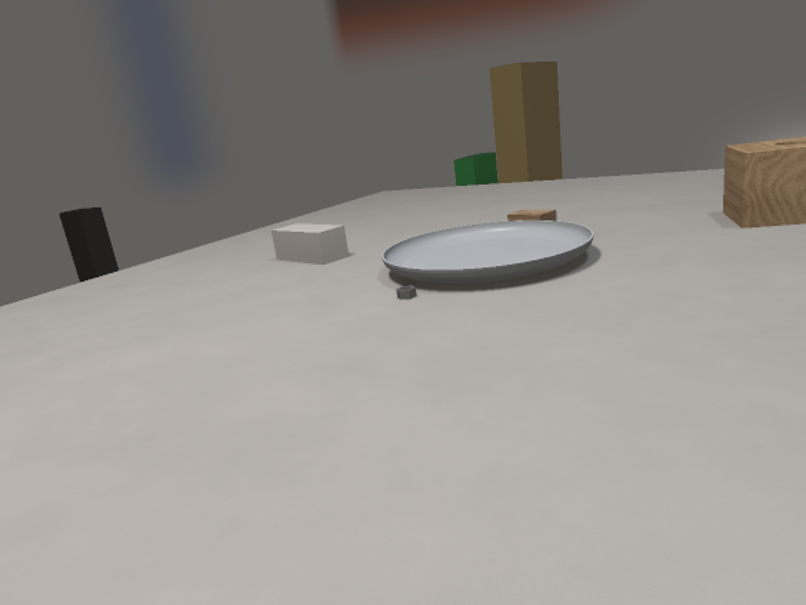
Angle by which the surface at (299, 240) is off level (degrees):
90
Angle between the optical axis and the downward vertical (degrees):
73
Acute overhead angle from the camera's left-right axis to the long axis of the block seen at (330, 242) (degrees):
45
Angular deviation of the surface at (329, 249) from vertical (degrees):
1
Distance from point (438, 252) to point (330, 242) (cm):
11.1
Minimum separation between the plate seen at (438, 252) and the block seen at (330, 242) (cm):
7.3
